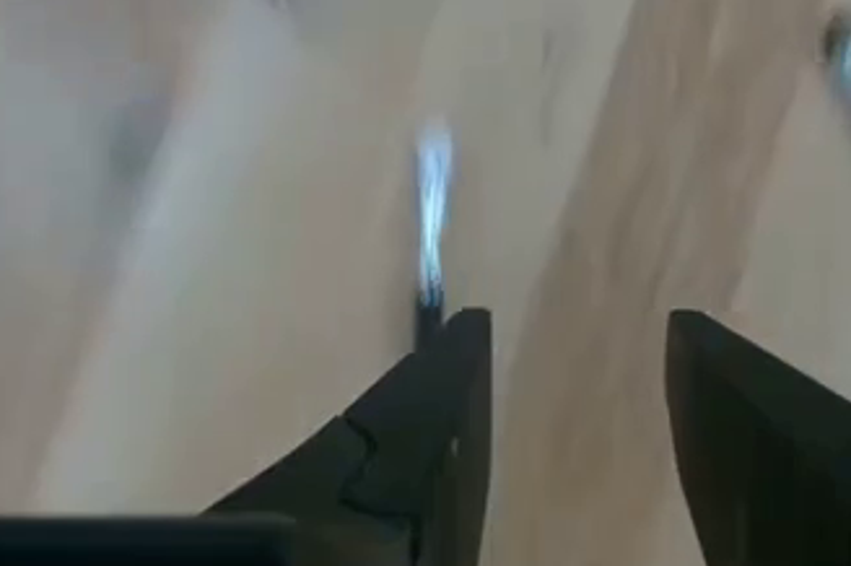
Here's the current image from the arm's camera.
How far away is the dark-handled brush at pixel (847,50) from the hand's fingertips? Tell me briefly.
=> About 14.0 cm from the dark-handled brush at pixel (847,50).
